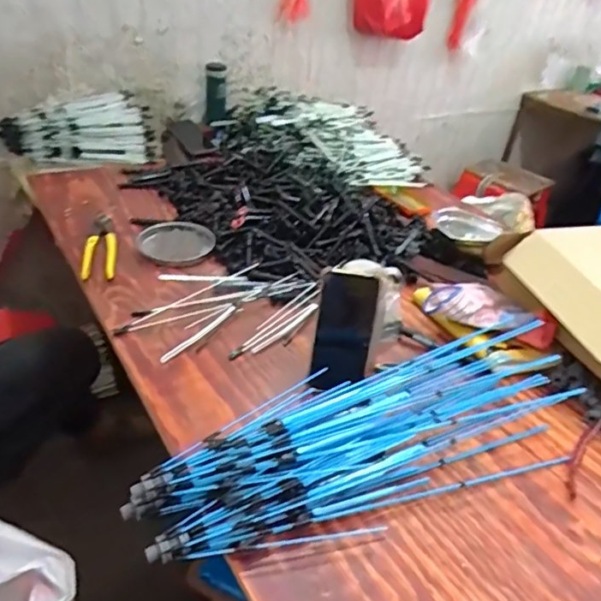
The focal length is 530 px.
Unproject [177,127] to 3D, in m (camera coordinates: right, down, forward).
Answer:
(-0.331, -0.465, 1.435)

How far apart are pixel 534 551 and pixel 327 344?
1.156 ft

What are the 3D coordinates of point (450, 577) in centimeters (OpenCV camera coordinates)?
(14.5, 26.7, 51.5)

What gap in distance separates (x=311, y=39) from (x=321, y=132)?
45.2 centimetres

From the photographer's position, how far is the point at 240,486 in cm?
51.9

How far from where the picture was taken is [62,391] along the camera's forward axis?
3.059ft

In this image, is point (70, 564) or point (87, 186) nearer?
point (70, 564)

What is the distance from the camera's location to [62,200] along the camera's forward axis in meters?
0.983

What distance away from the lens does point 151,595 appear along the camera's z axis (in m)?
1.073

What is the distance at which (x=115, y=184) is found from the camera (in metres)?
1.139

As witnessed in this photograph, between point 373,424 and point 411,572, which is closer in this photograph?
point 411,572

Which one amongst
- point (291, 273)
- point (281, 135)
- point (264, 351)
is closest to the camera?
point (264, 351)

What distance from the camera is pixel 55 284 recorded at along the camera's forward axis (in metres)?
1.513

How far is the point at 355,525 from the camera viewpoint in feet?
1.790

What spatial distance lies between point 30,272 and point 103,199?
0.522 meters

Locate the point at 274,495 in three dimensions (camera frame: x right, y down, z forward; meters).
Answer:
(-0.026, 0.193, 0.529)

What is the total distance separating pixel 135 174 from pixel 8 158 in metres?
0.288

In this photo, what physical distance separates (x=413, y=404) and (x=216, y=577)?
0.710m

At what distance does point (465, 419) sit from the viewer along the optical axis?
2.036 ft

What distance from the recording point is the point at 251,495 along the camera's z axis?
521 mm

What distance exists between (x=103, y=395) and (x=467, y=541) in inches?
47.51

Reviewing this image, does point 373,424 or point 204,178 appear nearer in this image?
point 373,424

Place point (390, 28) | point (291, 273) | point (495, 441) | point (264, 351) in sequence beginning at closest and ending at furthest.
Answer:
point (495, 441)
point (264, 351)
point (291, 273)
point (390, 28)
